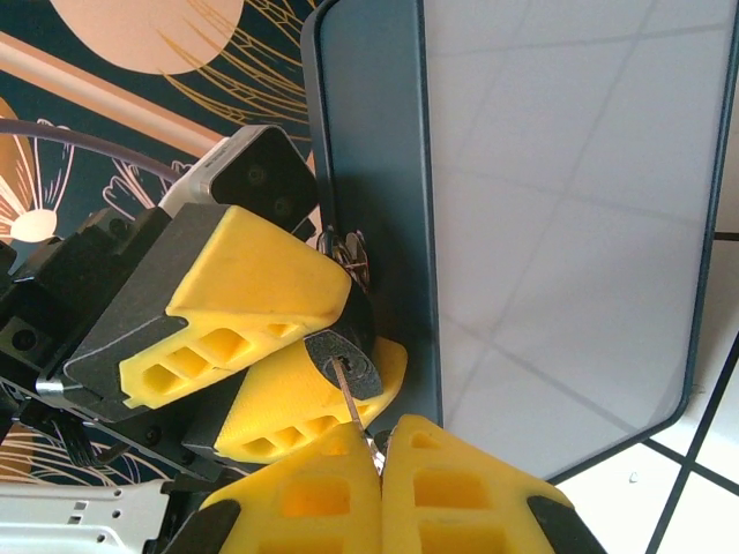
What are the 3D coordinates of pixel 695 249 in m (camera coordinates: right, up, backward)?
(0.114, 0.011, -0.157)

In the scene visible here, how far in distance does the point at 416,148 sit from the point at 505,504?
80mm

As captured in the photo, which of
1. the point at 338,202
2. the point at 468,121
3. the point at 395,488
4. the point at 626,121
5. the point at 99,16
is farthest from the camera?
the point at 99,16

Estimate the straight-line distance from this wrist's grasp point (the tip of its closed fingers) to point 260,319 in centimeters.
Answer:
3.8

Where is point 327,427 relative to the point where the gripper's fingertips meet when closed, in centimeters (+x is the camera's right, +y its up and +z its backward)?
(-1.5, -0.9, -4.3)

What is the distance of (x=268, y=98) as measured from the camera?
659mm

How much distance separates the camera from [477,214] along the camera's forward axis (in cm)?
11.9

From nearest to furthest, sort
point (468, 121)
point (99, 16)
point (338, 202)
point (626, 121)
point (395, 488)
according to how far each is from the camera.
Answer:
point (395, 488)
point (468, 121)
point (626, 121)
point (338, 202)
point (99, 16)

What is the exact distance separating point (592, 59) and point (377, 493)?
0.12 metres

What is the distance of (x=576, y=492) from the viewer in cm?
22.6

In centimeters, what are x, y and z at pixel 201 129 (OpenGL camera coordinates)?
(-23.6, 21.4, -63.8)

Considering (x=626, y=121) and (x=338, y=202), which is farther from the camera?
(x=338, y=202)

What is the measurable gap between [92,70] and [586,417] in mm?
692

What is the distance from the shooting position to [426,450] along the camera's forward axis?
77mm

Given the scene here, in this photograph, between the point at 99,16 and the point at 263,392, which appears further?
the point at 99,16

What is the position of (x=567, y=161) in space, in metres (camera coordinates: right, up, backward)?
(0.055, 0.034, -0.126)

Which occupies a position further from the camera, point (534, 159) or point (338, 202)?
point (338, 202)

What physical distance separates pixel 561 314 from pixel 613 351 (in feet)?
0.11

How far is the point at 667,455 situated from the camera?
0.19 meters

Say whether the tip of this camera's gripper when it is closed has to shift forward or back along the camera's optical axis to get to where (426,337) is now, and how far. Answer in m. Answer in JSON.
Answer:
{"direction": "forward", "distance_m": 0.033}

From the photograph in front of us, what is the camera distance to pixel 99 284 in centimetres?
14.0

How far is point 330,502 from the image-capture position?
0.07m

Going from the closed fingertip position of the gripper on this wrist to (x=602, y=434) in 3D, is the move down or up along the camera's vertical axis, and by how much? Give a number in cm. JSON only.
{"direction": "down", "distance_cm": 2.2}

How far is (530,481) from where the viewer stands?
6.6 cm

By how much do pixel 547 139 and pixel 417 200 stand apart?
1.57 inches

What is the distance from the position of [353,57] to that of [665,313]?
136 mm

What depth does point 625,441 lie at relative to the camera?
173 millimetres
